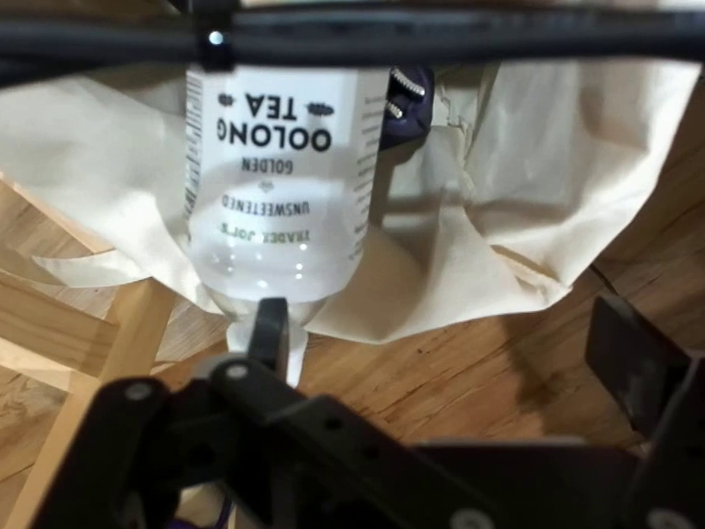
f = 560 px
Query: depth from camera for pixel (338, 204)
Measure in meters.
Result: 0.191 m
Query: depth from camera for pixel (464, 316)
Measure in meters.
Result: 0.242 m
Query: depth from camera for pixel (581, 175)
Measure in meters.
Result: 0.213 m
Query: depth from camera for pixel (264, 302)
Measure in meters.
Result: 0.148 m
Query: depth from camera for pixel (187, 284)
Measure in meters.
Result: 0.227 m
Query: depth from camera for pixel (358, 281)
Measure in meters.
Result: 0.257 m
